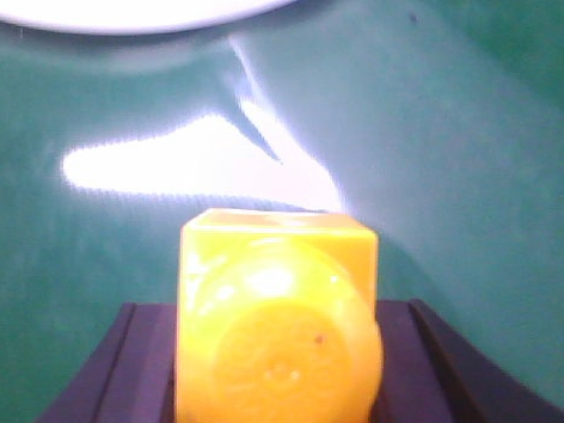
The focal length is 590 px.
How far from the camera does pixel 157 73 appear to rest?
0.463m

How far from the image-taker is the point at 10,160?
1.372ft

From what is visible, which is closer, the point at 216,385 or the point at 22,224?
the point at 216,385

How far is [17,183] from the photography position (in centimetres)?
41.0

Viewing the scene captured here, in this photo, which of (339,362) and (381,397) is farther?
(381,397)

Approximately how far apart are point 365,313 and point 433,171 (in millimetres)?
351

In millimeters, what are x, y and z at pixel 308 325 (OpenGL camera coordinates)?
(4, -17, -86)

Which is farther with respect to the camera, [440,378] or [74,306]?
[74,306]

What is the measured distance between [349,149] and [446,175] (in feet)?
0.231

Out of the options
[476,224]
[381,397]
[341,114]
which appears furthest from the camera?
[341,114]

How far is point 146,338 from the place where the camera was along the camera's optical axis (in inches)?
3.87

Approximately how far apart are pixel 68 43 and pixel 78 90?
5.3 centimetres

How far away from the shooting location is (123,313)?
197 millimetres

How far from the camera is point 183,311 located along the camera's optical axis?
9.2cm

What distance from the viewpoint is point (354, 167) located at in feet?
1.390

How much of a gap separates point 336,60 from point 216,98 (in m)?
0.104

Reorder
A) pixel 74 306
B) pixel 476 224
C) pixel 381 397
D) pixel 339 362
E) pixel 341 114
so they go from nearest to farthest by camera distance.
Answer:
pixel 339 362 → pixel 381 397 → pixel 74 306 → pixel 476 224 → pixel 341 114

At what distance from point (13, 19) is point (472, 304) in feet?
1.343

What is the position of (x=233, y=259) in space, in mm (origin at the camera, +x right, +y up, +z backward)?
(-8, -8, -95)

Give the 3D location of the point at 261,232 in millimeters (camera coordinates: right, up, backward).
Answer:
(-4, -4, -101)

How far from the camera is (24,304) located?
14.41 inches

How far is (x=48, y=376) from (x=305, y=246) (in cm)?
29.9

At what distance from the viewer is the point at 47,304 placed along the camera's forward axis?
1.203 feet
